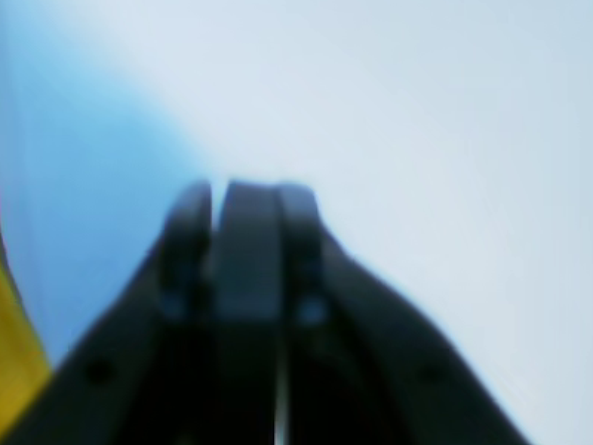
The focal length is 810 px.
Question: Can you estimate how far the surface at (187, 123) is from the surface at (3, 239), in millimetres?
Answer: Approximately 49mm.

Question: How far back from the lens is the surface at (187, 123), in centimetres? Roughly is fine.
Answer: Somewhere near 19cm.

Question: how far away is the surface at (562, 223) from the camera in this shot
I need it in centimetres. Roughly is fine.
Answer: The depth is 20cm.

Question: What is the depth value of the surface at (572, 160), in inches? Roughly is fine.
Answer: 8in from the camera.

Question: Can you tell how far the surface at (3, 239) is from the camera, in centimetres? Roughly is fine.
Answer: 18cm or so.

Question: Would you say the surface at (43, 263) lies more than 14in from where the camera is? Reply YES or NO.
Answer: NO.

